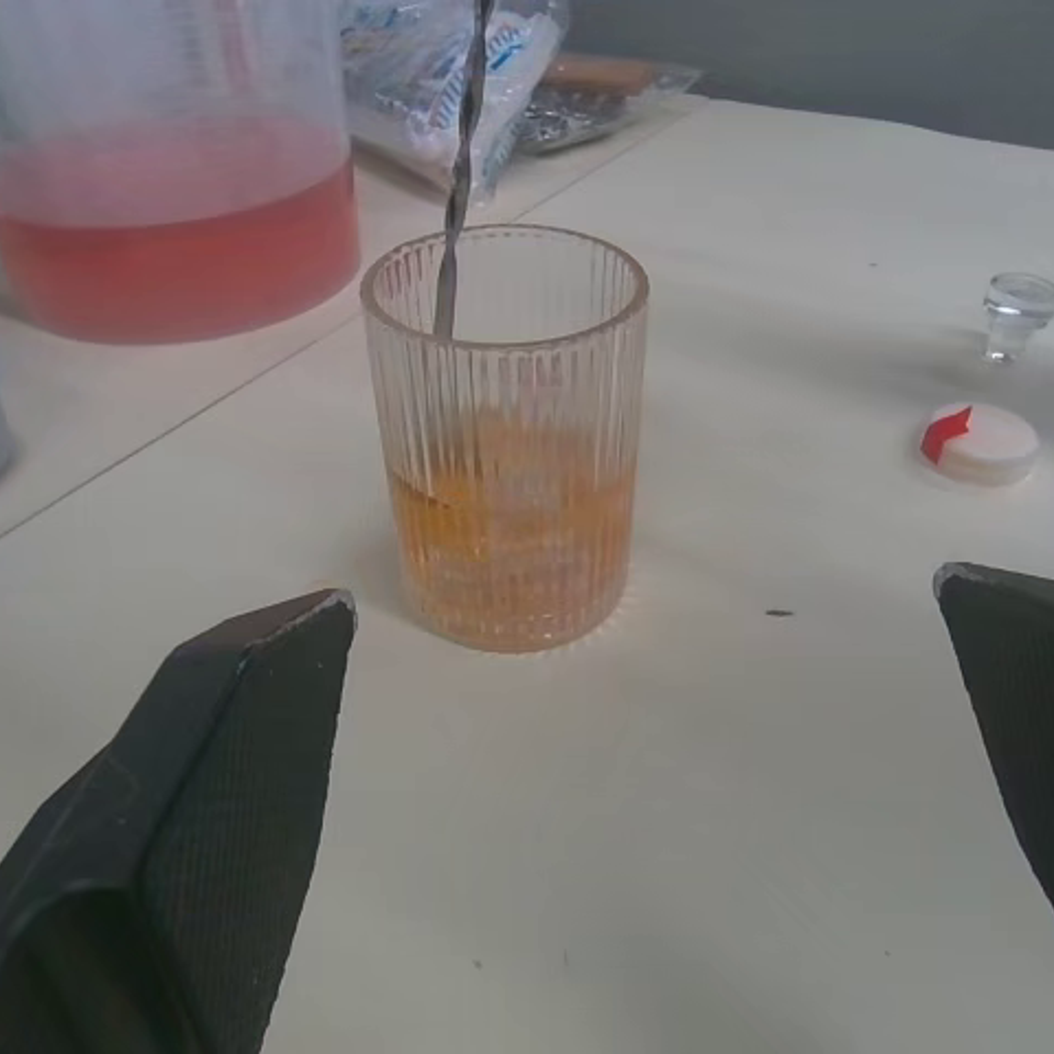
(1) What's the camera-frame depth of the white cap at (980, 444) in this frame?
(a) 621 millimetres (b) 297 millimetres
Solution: b
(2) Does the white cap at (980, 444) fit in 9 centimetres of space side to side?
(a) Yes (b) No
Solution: a
